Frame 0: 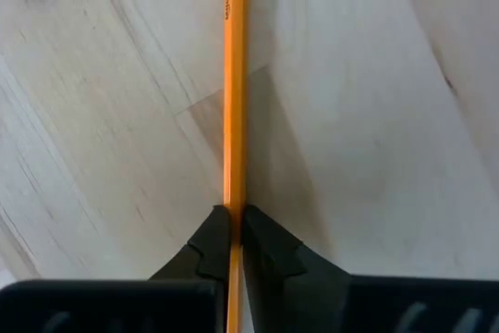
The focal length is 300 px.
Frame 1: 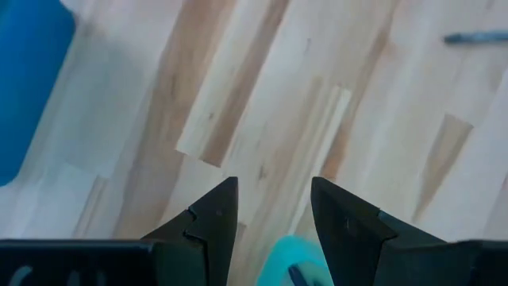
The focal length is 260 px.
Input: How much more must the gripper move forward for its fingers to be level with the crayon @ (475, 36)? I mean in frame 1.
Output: Roughly 6.8 in ahead of the tips.
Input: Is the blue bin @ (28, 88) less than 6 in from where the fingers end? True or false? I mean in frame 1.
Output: false
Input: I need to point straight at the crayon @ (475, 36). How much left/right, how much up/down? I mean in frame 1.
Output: Jog 8.0 in right and 2.8 in up.
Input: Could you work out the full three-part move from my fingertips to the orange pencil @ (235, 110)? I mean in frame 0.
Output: 0.1 in left, 1.6 in up and 0.0 in forward, relative to the hand.
